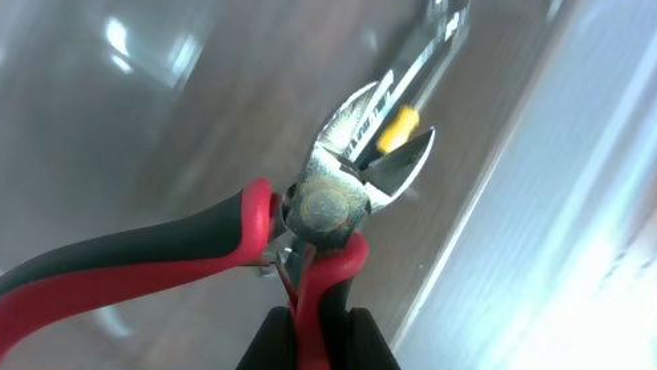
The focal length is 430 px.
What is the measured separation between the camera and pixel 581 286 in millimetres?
200

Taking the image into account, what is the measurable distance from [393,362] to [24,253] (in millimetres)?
233

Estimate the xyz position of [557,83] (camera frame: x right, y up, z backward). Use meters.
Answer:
(0.106, 0.047, -0.199)

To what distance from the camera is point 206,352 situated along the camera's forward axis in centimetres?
21.7

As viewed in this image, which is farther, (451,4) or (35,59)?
(35,59)

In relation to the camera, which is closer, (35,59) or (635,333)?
(635,333)

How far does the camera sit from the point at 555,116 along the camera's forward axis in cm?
20.0

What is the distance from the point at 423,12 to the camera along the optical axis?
0.204 metres

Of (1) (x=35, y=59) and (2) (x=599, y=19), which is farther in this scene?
(1) (x=35, y=59)

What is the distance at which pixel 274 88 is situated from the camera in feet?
0.691

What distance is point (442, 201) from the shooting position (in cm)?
20.5

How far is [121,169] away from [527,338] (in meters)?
0.215

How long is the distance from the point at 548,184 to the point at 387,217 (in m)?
0.076

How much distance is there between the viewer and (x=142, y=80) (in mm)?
217

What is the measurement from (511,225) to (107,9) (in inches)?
9.00

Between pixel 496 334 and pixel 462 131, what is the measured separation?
0.097 meters

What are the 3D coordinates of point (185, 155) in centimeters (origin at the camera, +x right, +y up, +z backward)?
(-7.2, 1.5, -21.6)

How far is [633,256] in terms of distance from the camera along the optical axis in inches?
7.79

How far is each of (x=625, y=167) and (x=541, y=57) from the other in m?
0.063

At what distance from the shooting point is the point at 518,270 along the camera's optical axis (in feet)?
0.665

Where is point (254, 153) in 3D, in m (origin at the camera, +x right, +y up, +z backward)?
(-0.036, 0.015, -0.212)
